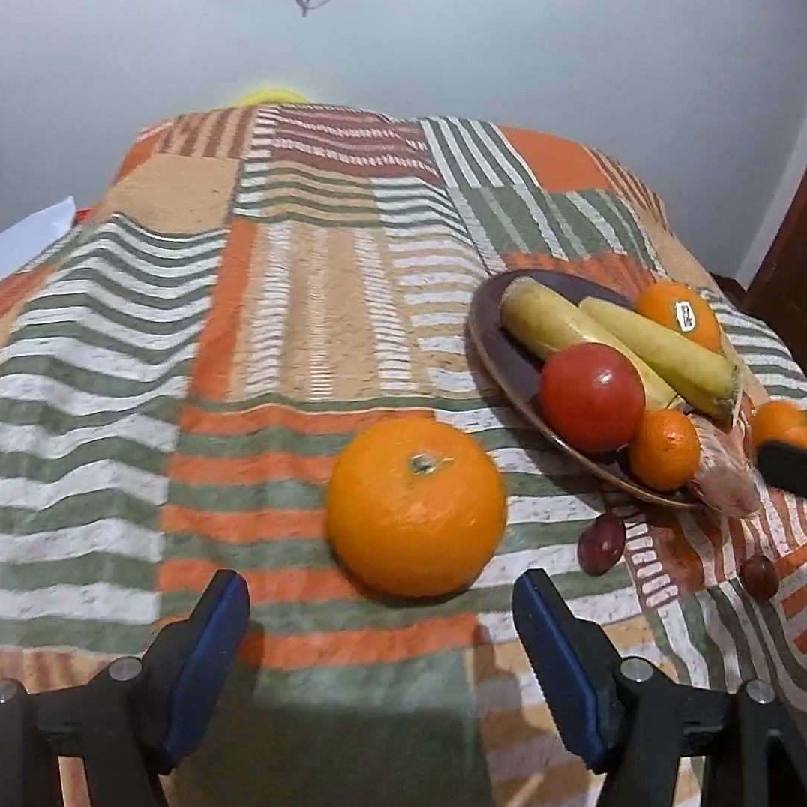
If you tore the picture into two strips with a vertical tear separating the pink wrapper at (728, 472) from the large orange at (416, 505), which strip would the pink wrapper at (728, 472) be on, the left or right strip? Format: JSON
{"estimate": "right"}
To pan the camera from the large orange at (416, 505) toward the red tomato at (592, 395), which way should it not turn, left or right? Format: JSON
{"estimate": "left"}
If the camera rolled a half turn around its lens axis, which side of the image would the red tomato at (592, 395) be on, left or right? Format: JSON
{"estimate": "left"}
